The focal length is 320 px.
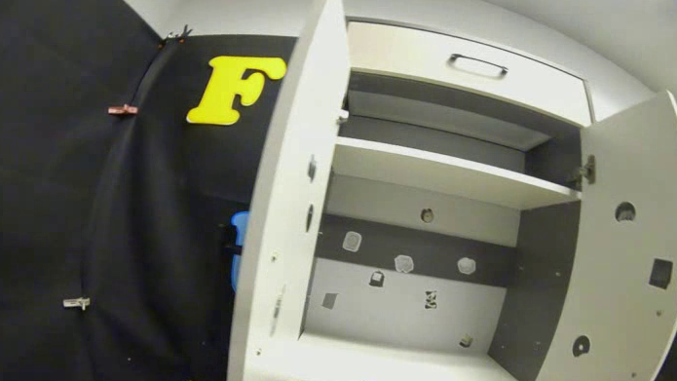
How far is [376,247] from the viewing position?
0.74 m

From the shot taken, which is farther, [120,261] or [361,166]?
[120,261]

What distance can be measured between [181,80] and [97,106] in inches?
12.61

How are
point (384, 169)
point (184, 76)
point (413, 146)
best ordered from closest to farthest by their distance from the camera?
1. point (384, 169)
2. point (413, 146)
3. point (184, 76)

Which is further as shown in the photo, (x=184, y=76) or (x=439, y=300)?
(x=184, y=76)

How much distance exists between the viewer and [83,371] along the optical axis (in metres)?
0.59

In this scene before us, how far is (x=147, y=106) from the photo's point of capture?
0.91 m

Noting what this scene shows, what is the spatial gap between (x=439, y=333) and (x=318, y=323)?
1.048 ft

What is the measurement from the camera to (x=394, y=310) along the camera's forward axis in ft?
2.32

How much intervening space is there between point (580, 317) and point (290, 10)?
4.703 feet

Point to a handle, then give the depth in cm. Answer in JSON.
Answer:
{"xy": [476, 66], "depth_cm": 51.8}

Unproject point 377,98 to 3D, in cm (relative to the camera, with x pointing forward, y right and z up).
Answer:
(65.6, 8.5, 23.0)

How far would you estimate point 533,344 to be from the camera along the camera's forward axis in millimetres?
484

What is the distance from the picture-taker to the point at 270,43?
3.216 ft

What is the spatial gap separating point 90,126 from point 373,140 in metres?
0.84

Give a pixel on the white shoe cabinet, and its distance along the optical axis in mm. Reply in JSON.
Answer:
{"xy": [408, 366], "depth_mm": 550}

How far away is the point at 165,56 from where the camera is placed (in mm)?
961

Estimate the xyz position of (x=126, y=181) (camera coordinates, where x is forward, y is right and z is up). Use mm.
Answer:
(835, -674, 63)

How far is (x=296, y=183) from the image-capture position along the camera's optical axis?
294 mm
